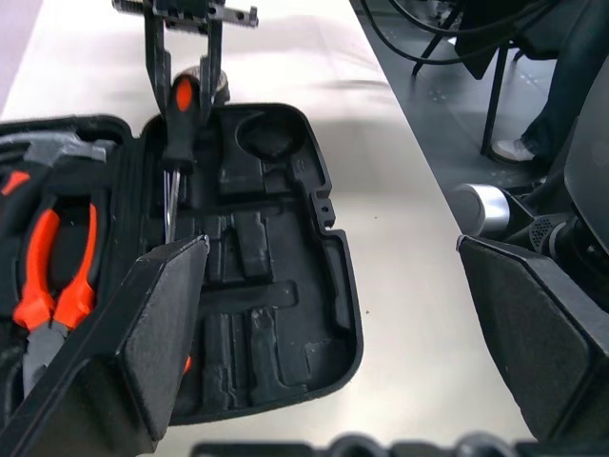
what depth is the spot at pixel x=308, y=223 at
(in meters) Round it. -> 0.27
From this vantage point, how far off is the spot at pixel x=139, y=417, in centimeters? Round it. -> 7
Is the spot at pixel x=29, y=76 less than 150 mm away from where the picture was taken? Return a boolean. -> false
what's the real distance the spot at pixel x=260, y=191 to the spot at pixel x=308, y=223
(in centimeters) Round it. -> 4
